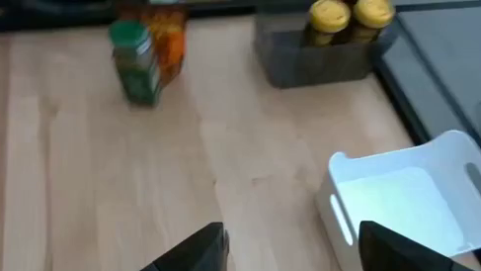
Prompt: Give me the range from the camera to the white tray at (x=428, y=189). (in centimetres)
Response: About 43.4 cm

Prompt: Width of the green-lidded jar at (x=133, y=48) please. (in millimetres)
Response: About 48 mm

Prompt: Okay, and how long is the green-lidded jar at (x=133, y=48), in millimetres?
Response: About 105 mm

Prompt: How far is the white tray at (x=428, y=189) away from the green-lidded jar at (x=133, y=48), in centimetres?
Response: About 41.0 cm

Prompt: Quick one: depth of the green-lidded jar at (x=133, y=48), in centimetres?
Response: About 35.3 cm

